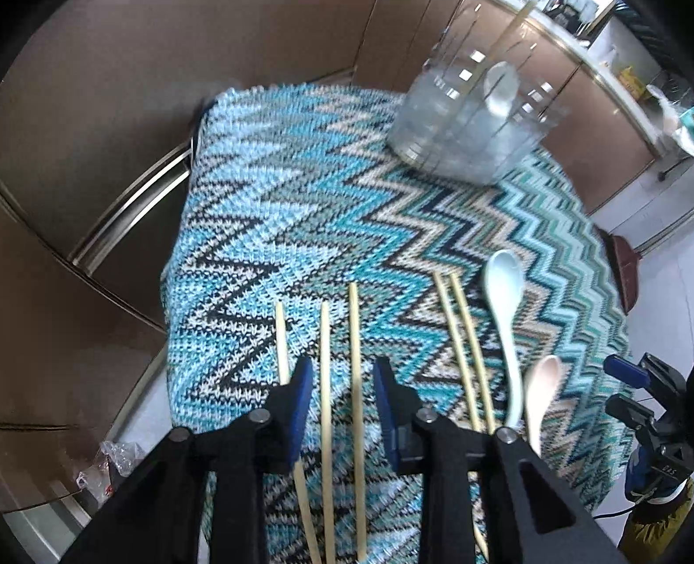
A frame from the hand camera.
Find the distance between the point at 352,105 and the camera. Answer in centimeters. The point at 352,105 sits about 26.2 cm away.
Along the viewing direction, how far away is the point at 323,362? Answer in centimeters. It's roughly 15.2 cm from the lens.
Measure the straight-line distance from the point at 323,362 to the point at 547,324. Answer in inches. Looks like 8.6 in.
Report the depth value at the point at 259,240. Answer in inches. The camera is 6.9 in from the point at 259,240.
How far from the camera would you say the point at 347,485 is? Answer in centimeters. Looks like 12.8 cm.
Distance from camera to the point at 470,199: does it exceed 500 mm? no
